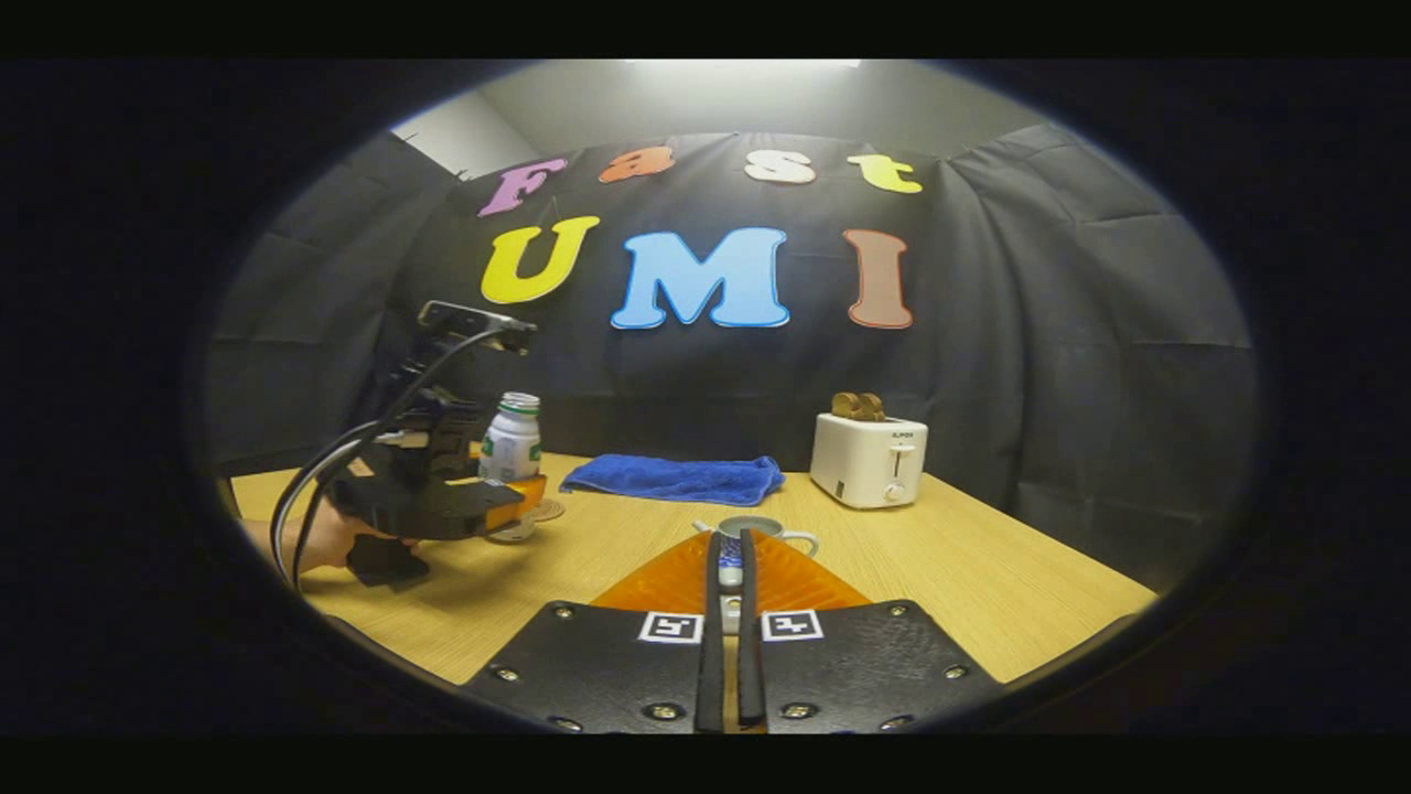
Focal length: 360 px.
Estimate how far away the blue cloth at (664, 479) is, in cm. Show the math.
Real size ~ 35.1 cm
Edges: (566, 478), (783, 481)
Apparent size = sqrt((783 - 566)**2 + (481 - 478)**2) = 217 px
Depth = focal length * real size / apparent size = 360 * 35.1 / 217 = 58.2 cm
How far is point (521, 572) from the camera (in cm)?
27.9
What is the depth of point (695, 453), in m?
0.734
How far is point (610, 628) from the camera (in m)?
0.071
